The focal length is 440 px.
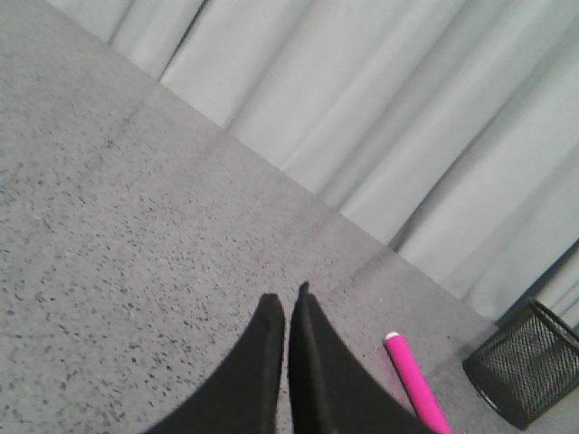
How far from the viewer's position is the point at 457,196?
64.1 cm

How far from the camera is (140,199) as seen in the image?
0.31 metres

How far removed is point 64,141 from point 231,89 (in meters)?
0.30

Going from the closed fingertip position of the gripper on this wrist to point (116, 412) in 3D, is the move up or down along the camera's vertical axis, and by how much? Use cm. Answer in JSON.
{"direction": "down", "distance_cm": 5.0}

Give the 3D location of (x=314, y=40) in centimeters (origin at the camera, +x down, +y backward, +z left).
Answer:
(-20.9, -58.9, -3.2)

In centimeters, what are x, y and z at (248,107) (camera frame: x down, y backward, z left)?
(-12.8, -62.0, 5.8)

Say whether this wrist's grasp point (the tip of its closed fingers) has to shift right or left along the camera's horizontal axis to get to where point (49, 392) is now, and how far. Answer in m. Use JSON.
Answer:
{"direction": "left", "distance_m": 0.088}

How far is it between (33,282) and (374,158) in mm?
502

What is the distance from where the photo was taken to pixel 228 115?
59.5 cm

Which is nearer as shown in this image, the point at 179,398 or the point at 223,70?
the point at 179,398

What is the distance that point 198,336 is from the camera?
0.24m

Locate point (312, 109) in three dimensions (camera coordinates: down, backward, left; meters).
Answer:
(-0.122, -0.609, -0.031)

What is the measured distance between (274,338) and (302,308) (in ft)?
0.05

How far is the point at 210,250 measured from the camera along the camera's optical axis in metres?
0.32

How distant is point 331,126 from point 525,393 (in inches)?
14.27

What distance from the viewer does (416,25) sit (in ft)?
1.73

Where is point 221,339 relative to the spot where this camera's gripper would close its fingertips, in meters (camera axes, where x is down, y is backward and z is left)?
(0.045, -0.133, 0.038)

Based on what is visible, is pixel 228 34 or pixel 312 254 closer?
pixel 312 254

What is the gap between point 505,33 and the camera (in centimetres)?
54.2

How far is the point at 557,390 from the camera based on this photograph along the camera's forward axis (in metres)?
0.40

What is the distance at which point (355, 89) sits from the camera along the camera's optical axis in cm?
56.3

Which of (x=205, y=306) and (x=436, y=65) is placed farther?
(x=436, y=65)

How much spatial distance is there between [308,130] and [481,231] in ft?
0.94

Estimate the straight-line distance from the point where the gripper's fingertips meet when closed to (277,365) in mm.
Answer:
37

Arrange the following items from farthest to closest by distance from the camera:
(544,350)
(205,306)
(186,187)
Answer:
(544,350) → (186,187) → (205,306)

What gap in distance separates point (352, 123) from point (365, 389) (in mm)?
537

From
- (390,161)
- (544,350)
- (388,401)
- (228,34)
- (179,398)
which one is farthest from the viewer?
(390,161)
